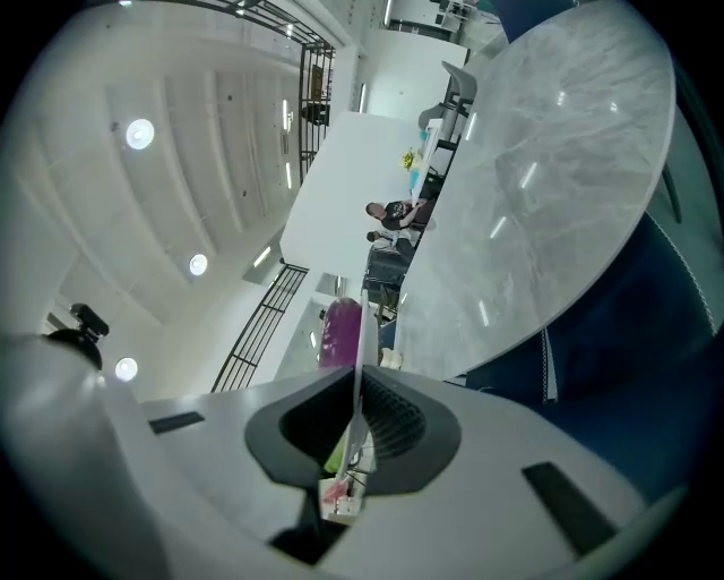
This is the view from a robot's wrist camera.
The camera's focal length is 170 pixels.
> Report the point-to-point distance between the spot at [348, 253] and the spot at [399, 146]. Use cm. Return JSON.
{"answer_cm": 275}
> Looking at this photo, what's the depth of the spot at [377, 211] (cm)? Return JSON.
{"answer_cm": 209}
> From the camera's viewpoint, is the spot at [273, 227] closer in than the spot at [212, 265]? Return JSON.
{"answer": false}
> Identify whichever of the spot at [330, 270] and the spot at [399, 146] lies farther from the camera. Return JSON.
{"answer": "spot at [330, 270]"}
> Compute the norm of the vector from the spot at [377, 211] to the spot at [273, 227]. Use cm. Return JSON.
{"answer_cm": 625}
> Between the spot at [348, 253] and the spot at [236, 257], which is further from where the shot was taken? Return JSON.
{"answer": "spot at [236, 257]"}
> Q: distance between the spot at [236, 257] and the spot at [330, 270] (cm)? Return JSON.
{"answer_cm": 363}
